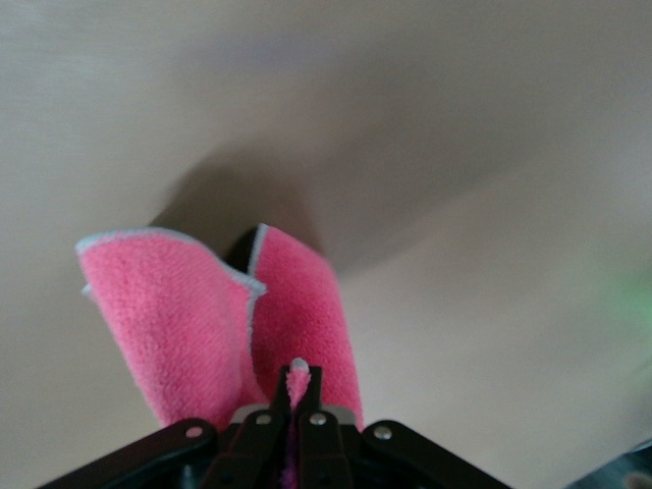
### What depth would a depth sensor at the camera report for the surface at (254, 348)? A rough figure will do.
The camera is 18 centimetres from the surface at (254, 348).

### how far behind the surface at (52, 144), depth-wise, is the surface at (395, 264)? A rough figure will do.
By about 9 centimetres.

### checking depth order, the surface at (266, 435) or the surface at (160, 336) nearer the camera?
The surface at (266, 435) is in front.

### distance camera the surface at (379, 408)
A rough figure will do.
About 38 centimetres.

